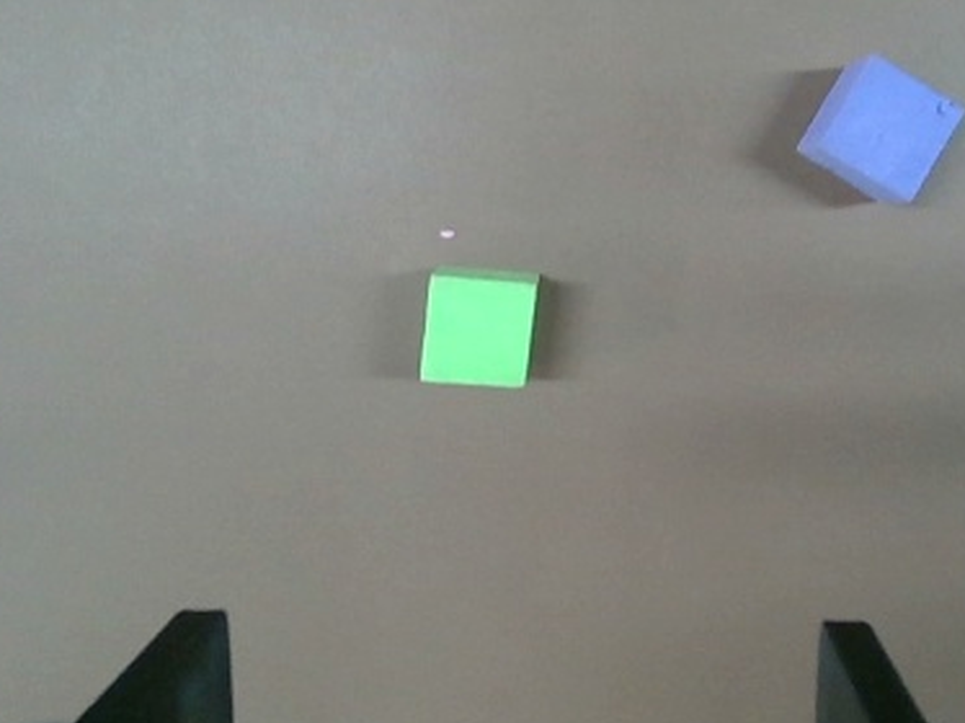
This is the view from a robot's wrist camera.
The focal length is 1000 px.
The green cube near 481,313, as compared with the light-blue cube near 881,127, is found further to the left in the image.
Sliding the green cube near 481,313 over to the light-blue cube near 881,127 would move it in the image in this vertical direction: up.
